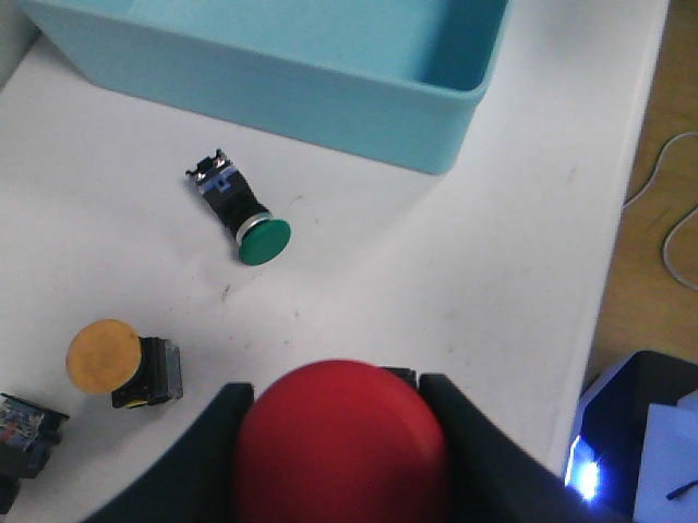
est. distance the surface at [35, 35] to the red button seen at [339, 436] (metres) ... 0.472
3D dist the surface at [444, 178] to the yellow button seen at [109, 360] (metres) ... 0.234
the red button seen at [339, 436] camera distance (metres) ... 0.080
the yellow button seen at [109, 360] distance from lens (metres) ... 0.263
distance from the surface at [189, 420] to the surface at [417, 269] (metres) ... 0.169
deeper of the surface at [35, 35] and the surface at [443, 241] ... surface at [35, 35]
